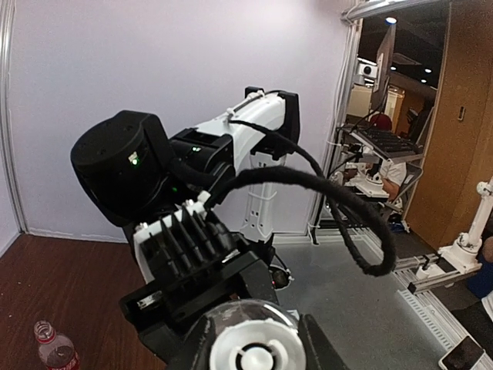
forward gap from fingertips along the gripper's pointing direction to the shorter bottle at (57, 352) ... 66 mm
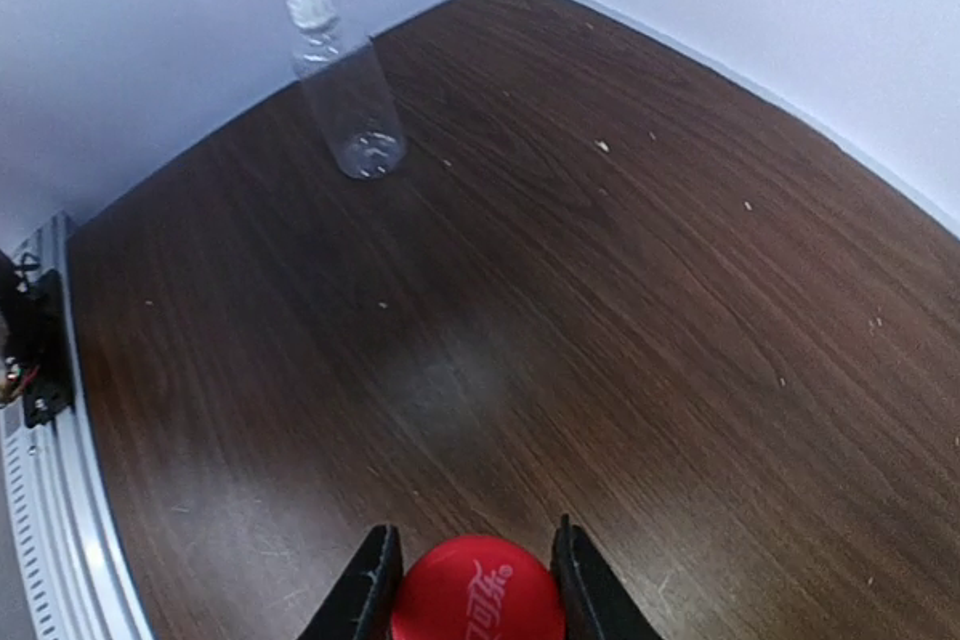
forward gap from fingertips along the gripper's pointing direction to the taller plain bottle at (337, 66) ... 363 mm
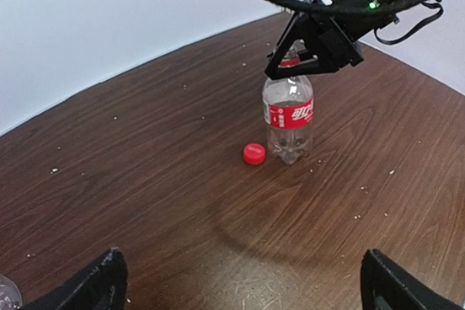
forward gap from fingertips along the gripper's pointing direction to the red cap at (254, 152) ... 272 mm
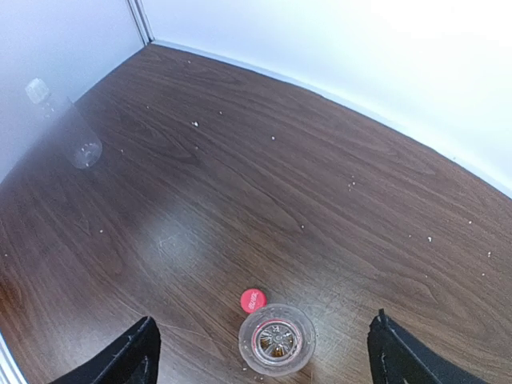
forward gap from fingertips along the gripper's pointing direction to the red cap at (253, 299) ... 155 mm
